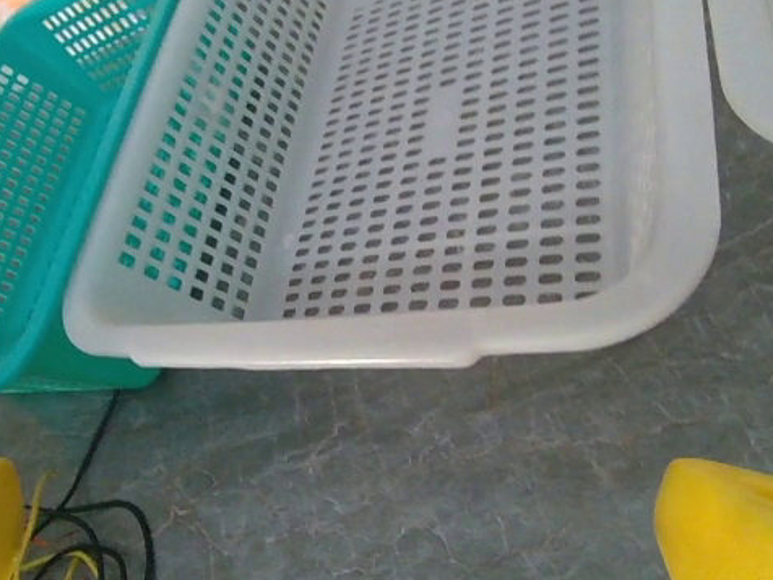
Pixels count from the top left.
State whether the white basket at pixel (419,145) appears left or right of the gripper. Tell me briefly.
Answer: To reach the white basket at pixel (419,145), the hand has to go right.
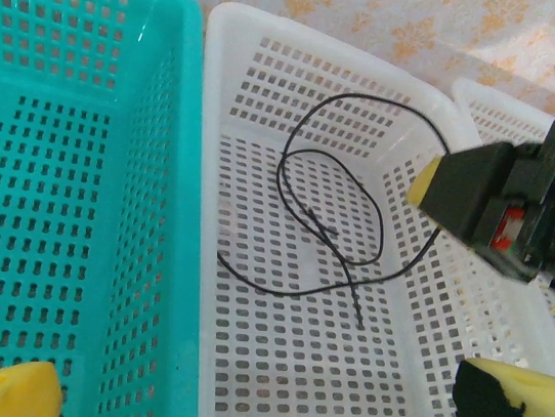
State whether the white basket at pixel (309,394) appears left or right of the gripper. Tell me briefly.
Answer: To reach the white basket at pixel (309,394), the hand has to go right.
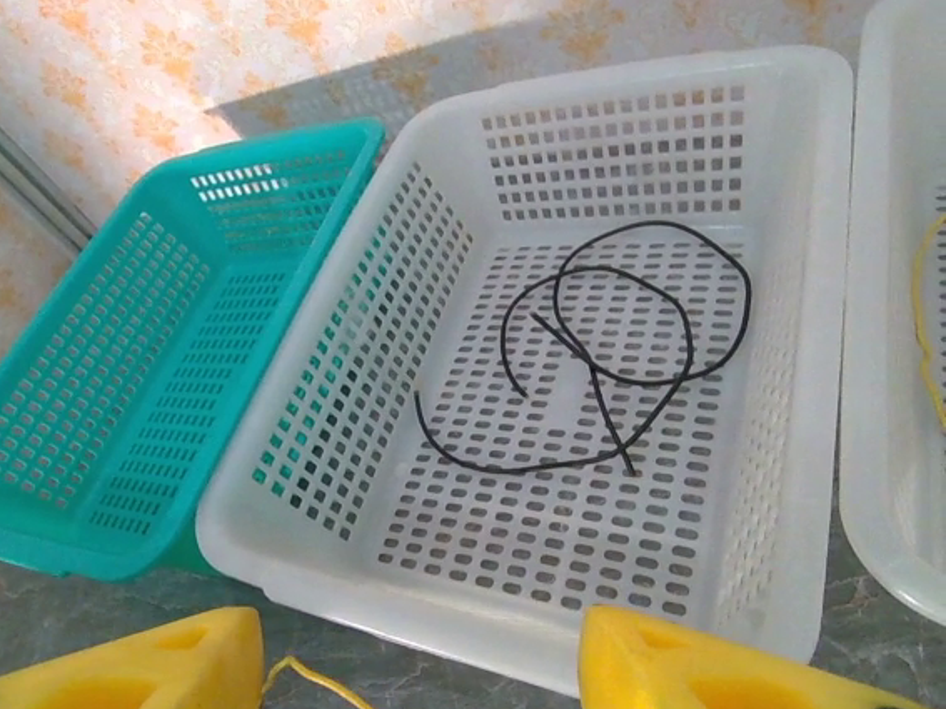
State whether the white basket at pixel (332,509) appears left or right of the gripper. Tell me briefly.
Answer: To reach the white basket at pixel (332,509), the hand has to go left.
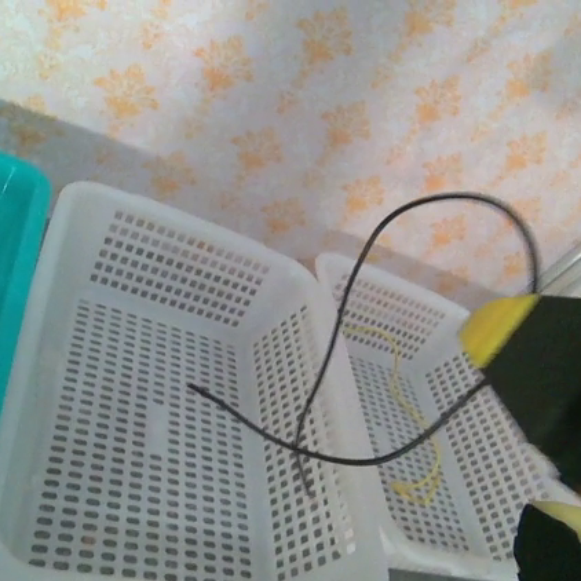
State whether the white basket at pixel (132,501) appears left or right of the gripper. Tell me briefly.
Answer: To reach the white basket at pixel (132,501), the hand has to go left.
